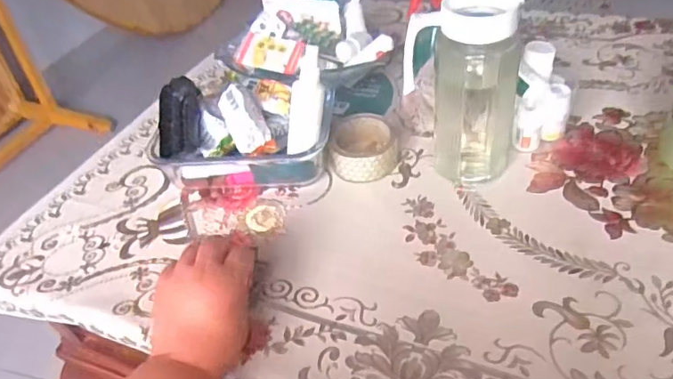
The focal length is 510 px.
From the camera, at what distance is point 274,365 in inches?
18.05

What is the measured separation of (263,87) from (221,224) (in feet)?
0.589

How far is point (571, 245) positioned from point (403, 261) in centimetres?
17.4

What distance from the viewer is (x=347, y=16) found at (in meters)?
0.768

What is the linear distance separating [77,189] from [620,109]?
0.722m

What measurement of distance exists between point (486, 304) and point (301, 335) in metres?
0.176

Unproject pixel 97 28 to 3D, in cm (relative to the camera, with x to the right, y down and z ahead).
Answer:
(-89.4, -60.6, 198.9)

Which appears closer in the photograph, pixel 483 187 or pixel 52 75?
pixel 483 187

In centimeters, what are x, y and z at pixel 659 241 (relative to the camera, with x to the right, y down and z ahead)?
(32.7, 5.3, 50.3)

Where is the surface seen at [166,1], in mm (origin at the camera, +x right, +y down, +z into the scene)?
(-690, -765, 2139)

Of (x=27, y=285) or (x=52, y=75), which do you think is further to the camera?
(x=52, y=75)

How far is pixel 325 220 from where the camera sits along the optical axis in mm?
592

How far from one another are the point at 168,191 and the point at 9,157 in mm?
1207

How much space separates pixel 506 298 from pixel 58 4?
1899 millimetres

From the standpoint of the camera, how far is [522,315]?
1.525ft

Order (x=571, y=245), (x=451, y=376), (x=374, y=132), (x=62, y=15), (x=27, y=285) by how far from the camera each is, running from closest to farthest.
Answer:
(x=451, y=376), (x=571, y=245), (x=27, y=285), (x=374, y=132), (x=62, y=15)

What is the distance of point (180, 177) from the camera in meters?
0.648

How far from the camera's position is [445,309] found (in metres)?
0.481

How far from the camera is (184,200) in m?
0.646

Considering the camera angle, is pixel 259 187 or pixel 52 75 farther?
pixel 52 75

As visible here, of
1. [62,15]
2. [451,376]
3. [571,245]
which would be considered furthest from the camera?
[62,15]

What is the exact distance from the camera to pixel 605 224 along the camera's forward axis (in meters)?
0.526

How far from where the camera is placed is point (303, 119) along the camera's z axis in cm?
60.0
